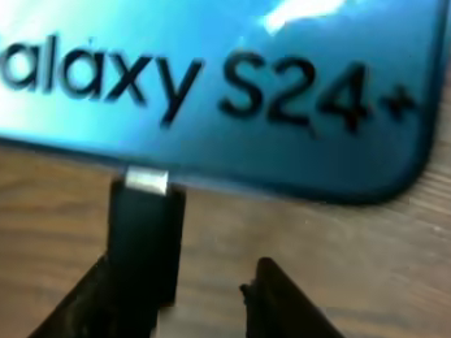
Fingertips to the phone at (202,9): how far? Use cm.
6.4 cm
